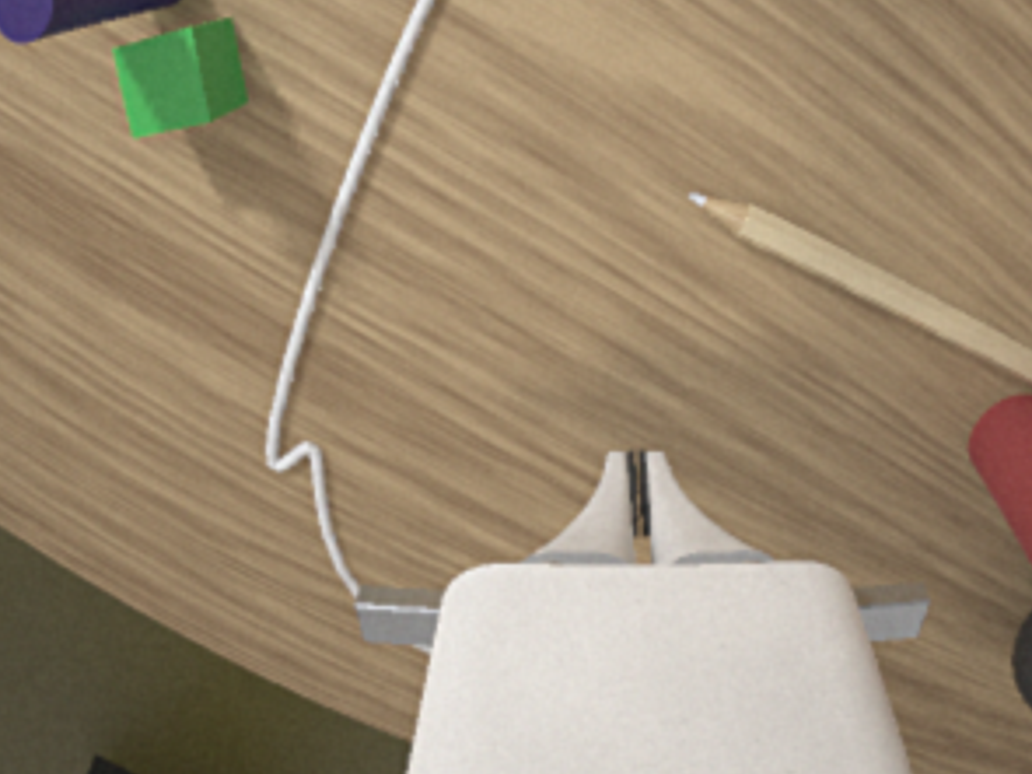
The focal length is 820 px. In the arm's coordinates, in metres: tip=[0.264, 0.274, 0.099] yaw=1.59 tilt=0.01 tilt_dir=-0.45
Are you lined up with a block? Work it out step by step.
Block: pixel (180, 78)
Going straight down, the gripper lands at: (629, 350)
Gap right in the image ≈ -0.113 m
Gap up in the image ≈ 0.087 m
Image right, in the arm's axes = (cos(yaw), sin(yaw)) = (cos(1.59), sin(1.59)) = (-0.019, 1.000)
Image up, in the arm's axes = (-sin(yaw), cos(yaw)) = (-1.000, -0.019)
Move = gap right × image right + gap up × image up = -0.113 × (-0.019, 1.000) + 0.087 × (-1.000, -0.019) = (-0.085, -0.115) m
Goal = tip + move = (0.264, 0.274) + (-0.085, -0.115) = (0.179, 0.159) m
Length of the move = √((-0.085)² + (-0.115)²) = 0.143 m
Lined up (within 0.02 m)? 0.143 ≥ 0.02, so no
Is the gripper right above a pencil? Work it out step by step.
Pencil: pixel (890, 292)
Going straight down, the gripper lands at: (629, 350)
Gap right in the image ≈ 0.072 m
Gap up in the image ≈ 0.024 m
Image right, in the arm's axes = (cos(yaw), sin(yaw)) = (cos(1.59), sin(1.59)) = (-0.019, 1.000)
Image up, in the arm's axes = (-sin(yaw), cos(yaw)) = (-1.000, -0.019)
Move = gap right × image right + gap up × image up = 0.072 × (-0.019, 1.000) + 0.024 × (-1.000, -0.019) = (-0.025, 0.072) m
Goal = tip + move = (0.264, 0.274) + (-0.025, 0.072) = (0.239, 0.346) m
Length of the move = √((-0.025)² + 0.072²) = 0.076 m
Lined up (within 0.02 m)? 0.076 ≥ 0.02, so no
